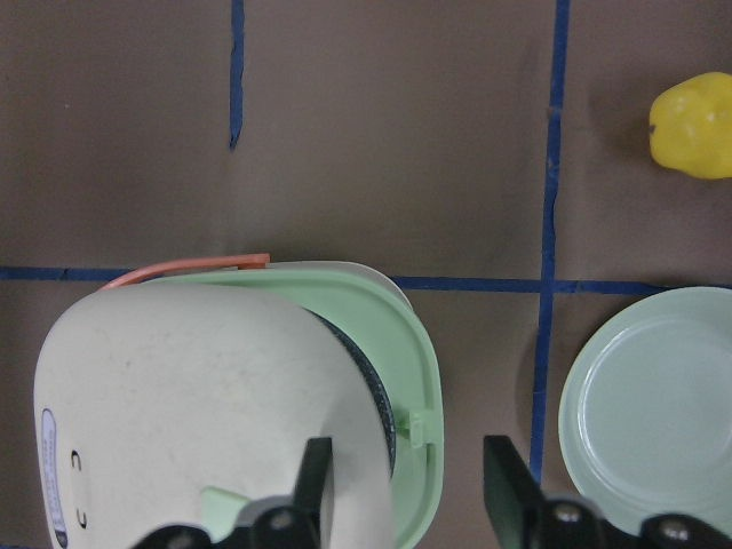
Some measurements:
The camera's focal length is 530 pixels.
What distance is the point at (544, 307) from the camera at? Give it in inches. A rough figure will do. Looks like 16in.
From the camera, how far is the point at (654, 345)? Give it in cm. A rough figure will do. About 40cm.
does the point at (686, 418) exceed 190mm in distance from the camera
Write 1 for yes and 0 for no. 1
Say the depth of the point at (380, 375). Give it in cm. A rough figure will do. Roughly 25cm.
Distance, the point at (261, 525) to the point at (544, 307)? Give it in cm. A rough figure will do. The distance is about 35cm.
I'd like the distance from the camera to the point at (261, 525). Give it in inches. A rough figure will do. Roughly 4in.
